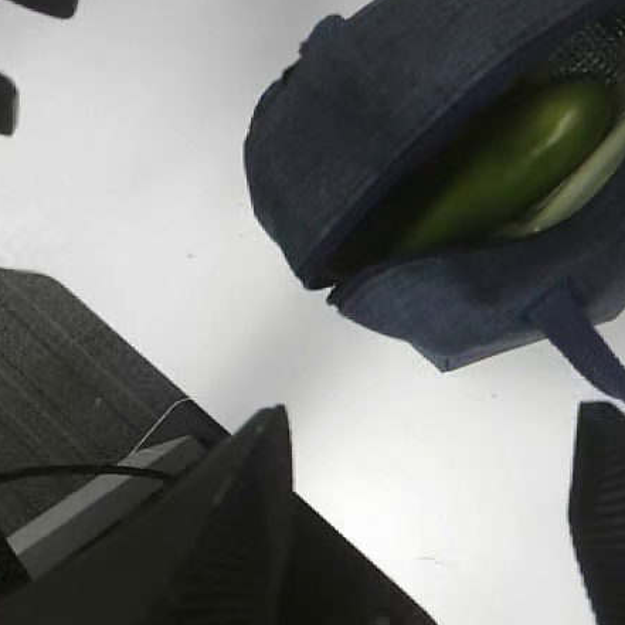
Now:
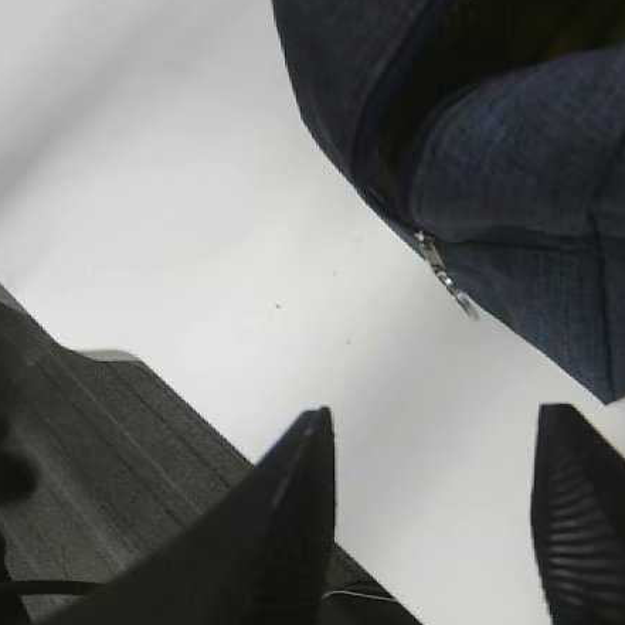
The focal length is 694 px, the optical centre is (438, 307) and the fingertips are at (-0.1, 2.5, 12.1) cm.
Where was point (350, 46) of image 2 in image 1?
[307, 211]
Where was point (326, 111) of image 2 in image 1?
[283, 240]
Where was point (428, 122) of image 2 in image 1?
[360, 278]
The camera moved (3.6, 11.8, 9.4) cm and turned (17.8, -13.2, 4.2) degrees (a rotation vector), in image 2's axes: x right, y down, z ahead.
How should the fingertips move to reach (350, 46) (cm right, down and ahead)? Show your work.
In image 1: (307, 211)
Lens distortion: small
Corrected for the turn = (307, 211) rotated by (-17.8, 13.2, -4.2) degrees = (471, 433)
Disparity in y = 433 - 46 = 387 px
Pixels from centre = 433 - 307 = 126 px
Depth = (focal length · move down - pixels from centre · move ahead) / disparity = (694 · 11.8 - 126 · 9.4) / 387 = (8189.2 - 1184.4) / 387 = 7004.8 / 387 = 18.1 cm
Right of the camera = (x - centre x) · depth / focal length = (350 - 438) · 18.1 / 694 = -2.3 cm
Down from the camera = (y - centre y) · depth / focal length = (46 - 307) · 18.1 / 694 = -6.8 cm
Offset = (right, down, depth) - fingertips = (-2.3, -6.8, 18.1) - (-0.1, 2.5, 12.1) = (-2.2, -9.3, 6.0) cm
Would closing now pinch that exact spot? no
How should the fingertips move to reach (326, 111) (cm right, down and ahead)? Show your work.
In image 1: (283, 240)
Lens distortion: small
Corrected for the turn = (283, 240) rotated by (-17.8, 13.2, -4.2) degrees = (449, 464)
Disparity in y = 464 - 111 = 353 px
Pixels from centre = 464 - 307 = 157 px
Depth = (focal length · move down - pixels from centre · move ahead) / disparity = (694 · 11.8 - 157 · 9.4) / 353 = (8189.2 - 1475.8) / 353 = 6713.4 / 353 = 19.0 cm
Right of the camera = (x - centre x) · depth / focal length = (326 - 438) · 19.0 / 694 = -3.1 cm
Down from the camera = (y - centre y) · depth / focal length = (111 - 307) · 19.0 / 694 = -5.4 cm
Offset = (right, down, depth) - fingertips = (-3.1, -5.4, 19.0) - (-0.1, 2.5, 12.1) = (-3.0, -7.9, 6.9) cm
Would closing now pinch that exact spot? no
